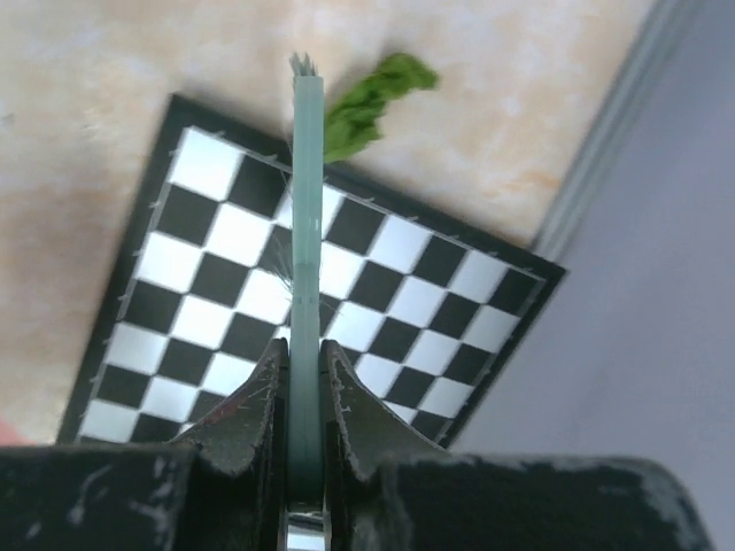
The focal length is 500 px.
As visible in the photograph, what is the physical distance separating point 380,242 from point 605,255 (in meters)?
0.185

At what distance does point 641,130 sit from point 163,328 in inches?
15.32

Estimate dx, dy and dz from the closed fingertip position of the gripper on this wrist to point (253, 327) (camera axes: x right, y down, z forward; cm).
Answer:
(-6.6, 1.7, 20.9)

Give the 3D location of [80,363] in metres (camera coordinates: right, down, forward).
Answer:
(-0.206, 0.063, 0.338)

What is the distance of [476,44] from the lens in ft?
1.090

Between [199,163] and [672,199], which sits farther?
[672,199]

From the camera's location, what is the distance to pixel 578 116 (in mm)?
372

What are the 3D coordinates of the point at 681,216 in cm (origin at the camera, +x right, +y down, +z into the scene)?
(21.2, -4.0, 35.5)

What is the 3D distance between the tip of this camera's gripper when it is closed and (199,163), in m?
0.198

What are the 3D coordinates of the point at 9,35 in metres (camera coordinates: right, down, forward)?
(-0.204, -0.138, 0.264)

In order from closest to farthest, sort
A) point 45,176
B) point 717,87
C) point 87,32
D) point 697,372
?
point 87,32 → point 45,176 → point 697,372 → point 717,87

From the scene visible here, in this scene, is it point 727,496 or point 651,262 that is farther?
point 651,262

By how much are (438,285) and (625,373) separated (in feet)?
0.475

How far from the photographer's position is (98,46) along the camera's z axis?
277 millimetres

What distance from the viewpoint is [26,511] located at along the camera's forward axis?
29 mm

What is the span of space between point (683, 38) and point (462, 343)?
27.2 centimetres

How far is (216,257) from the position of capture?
1.076 feet

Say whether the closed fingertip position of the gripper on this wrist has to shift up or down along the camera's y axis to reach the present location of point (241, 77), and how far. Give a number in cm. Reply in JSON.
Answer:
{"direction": "up", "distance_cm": 14.5}

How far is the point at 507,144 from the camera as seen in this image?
1.207ft

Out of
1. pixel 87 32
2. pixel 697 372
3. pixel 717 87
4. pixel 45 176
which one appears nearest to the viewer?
pixel 87 32

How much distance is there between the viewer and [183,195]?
306 millimetres

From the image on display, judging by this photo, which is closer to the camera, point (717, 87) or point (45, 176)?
point (45, 176)

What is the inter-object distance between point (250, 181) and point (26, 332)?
0.663ft

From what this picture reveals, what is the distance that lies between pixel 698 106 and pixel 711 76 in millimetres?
20

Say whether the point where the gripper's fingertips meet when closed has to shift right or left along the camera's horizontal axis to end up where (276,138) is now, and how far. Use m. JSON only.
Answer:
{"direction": "left", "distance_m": 0.040}

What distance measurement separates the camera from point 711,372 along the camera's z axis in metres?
0.314

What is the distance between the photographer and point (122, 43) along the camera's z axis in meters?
0.280
